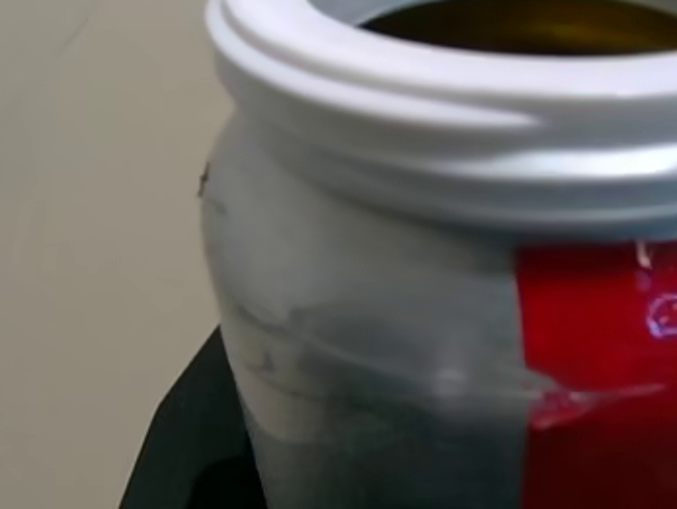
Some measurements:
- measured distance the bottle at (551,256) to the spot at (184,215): 29.9cm
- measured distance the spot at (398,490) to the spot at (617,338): 2.3cm
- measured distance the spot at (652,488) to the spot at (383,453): 2.2cm
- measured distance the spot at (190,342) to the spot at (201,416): 22.4cm
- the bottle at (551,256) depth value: 5.8cm
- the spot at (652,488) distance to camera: 6.0cm
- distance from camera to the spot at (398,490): 6.6cm
